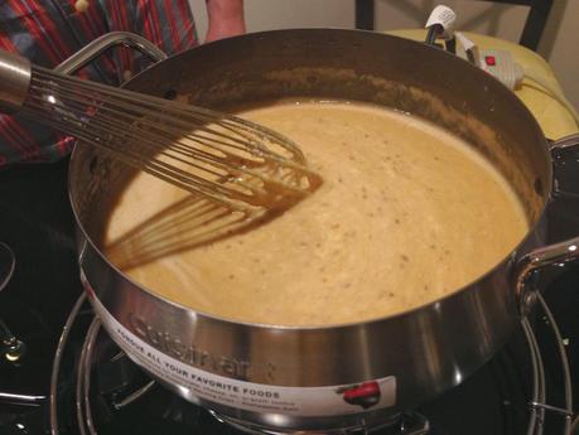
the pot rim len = 10 in
